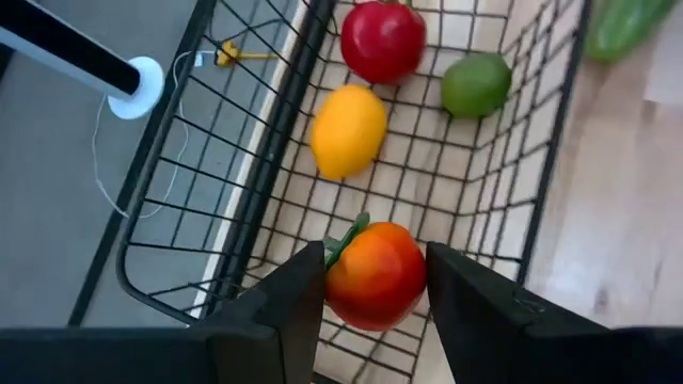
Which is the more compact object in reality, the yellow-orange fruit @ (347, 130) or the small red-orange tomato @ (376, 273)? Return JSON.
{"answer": "small red-orange tomato"}
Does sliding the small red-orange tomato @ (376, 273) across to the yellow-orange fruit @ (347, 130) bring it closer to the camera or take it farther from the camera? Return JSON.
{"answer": "farther"}
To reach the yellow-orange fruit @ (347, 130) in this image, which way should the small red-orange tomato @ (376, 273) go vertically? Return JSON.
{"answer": "up"}
